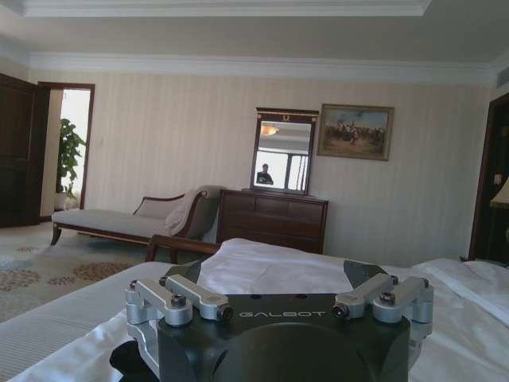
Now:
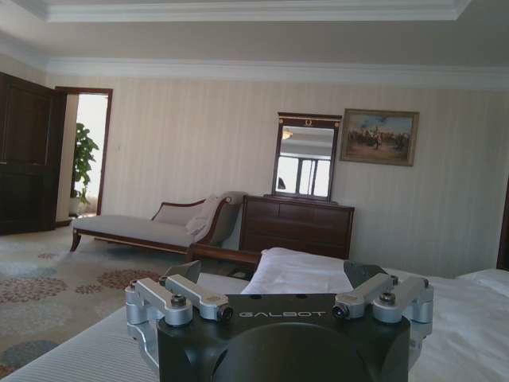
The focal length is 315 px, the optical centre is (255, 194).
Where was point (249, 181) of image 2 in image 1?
[228, 176]
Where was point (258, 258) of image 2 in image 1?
[217, 248]
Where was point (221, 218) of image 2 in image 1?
[198, 212]
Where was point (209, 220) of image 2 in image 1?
[186, 214]
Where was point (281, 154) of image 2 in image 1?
[260, 149]
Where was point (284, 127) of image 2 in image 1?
[262, 122]
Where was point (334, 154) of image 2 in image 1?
[311, 149]
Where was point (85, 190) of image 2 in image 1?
[72, 185]
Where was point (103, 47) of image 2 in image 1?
[84, 42]
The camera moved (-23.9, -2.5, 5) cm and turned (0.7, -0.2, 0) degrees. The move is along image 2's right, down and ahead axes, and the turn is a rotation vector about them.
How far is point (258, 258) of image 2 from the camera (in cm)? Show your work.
Match in image 1: (217, 248)
Lens distortion: small
With the camera's turn undone = (217, 248) rotated by (-0.7, 0.2, 0) degrees = (218, 252)
Shift in x = 218 - 258 = -40 px
Pixels from centre = 218 - 255 = -37 px
Depth = (focal length * move right - pixels from centre * move ahead) / shift = (315 * (-23.9) - (-37) * 5) / (-40) = (-7528.5 - (-185)) / (-40) = -7343.5 / (-40) = 183.6 cm
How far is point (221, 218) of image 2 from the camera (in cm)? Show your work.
Match in image 1: (198, 212)
Lens distortion: small
With the camera's turn undone = (198, 212) rotated by (-0.7, 0.2, 0) degrees = (199, 216)
Shift in x = 199 - 221 = -22 px
Pixels from centre = 199 - 255 = -56 px
Depth = (focal length * move right - pixels from centre * move ahead) / shift = (315 * (-23.9) - (-56) * 5) / (-22) = (-7528.5 - (-280)) / (-22) = -7248.5 / (-22) = 329.5 cm
